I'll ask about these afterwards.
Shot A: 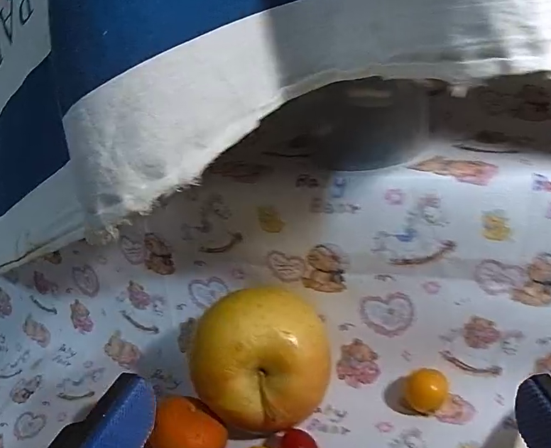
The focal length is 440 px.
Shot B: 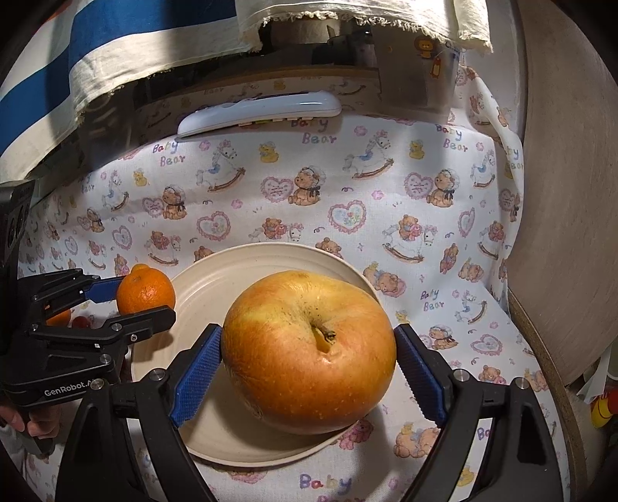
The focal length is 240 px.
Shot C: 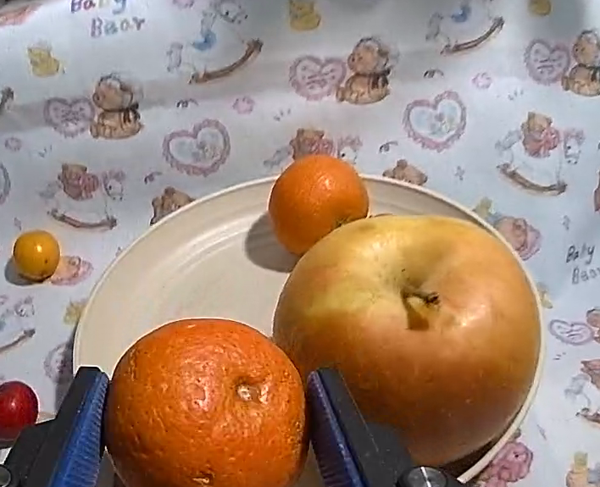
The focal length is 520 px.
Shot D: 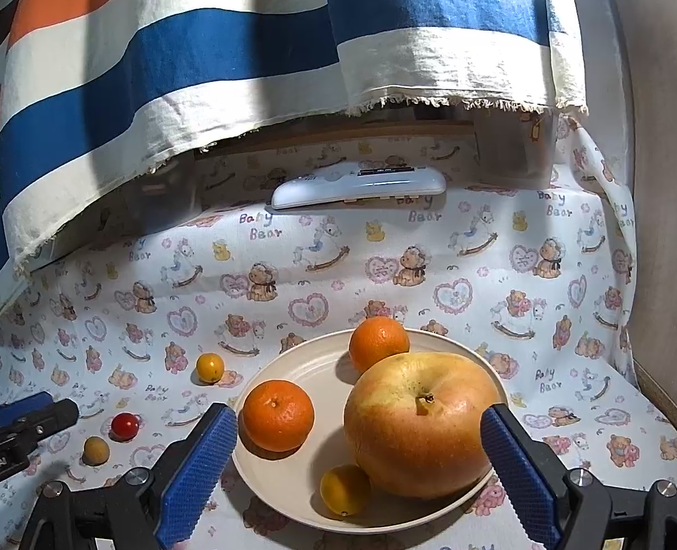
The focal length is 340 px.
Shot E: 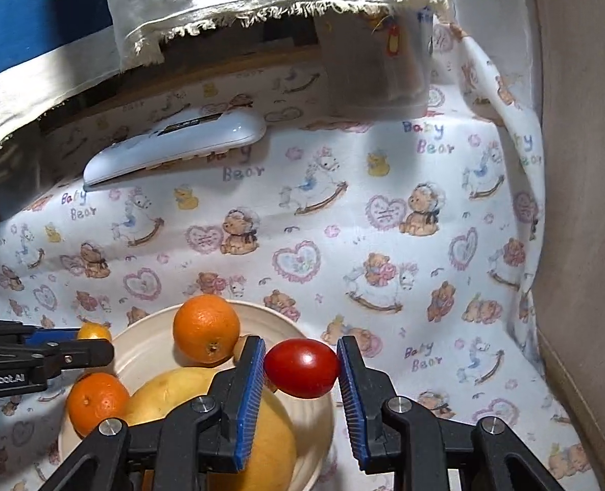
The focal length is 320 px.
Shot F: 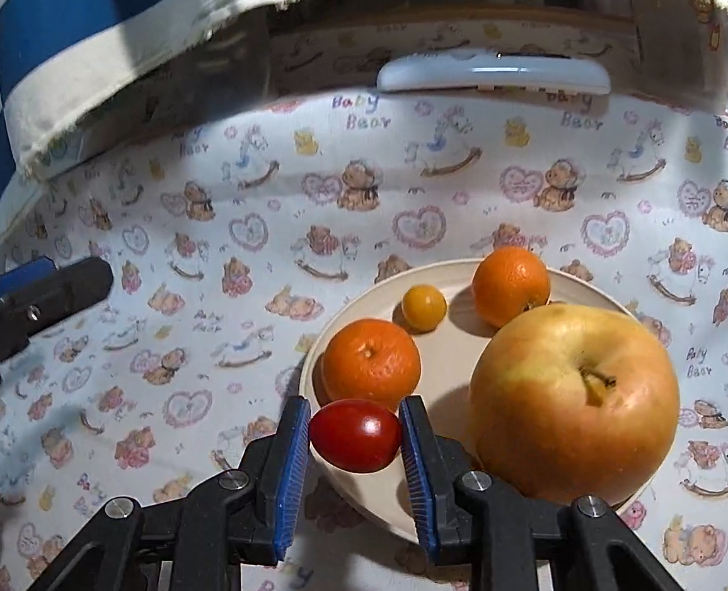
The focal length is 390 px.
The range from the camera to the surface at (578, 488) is 0.095 m.
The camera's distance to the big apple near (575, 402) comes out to 0.101 m.
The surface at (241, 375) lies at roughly 0.239 m from the camera.
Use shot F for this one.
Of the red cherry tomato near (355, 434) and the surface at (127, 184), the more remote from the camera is the surface at (127, 184).
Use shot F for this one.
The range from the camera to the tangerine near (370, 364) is 0.178 m.
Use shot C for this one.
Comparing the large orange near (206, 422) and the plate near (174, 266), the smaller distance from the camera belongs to the large orange.
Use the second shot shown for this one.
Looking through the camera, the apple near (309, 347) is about 0.084 m away.
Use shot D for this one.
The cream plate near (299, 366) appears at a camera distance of 0.285 m.
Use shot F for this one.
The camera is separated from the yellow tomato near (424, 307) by 0.229 m.
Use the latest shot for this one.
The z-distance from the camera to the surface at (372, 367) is 0.177 m.
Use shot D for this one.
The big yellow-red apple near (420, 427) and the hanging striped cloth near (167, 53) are 0.275 m apart.
